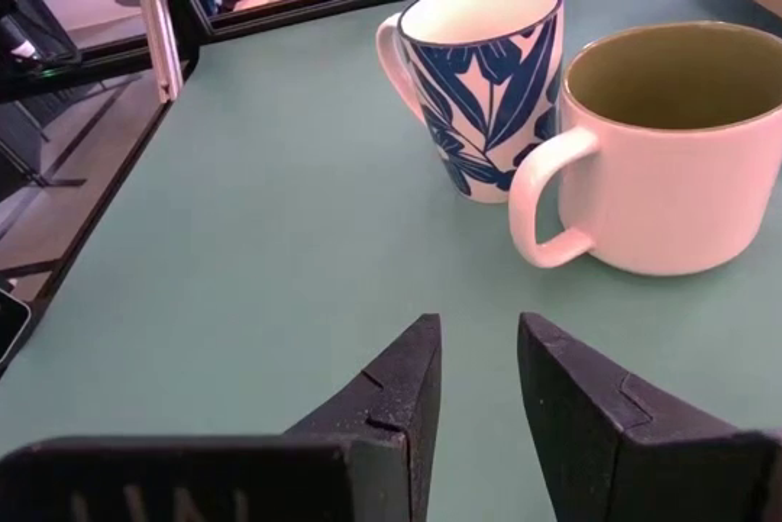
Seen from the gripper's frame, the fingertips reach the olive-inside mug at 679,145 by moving 0.075 m to the right, 0.035 m up and 0.082 m forward.
